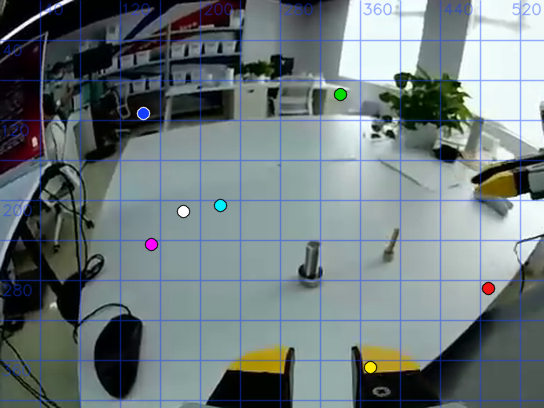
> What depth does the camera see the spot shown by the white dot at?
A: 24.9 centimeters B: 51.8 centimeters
B
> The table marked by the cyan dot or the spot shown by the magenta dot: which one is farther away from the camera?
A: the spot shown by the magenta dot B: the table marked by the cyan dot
B
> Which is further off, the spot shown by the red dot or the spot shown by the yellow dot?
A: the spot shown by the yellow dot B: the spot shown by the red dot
B
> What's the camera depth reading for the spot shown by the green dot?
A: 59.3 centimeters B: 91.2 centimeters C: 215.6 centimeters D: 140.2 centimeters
C
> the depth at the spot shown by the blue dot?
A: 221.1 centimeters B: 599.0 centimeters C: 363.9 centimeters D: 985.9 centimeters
C
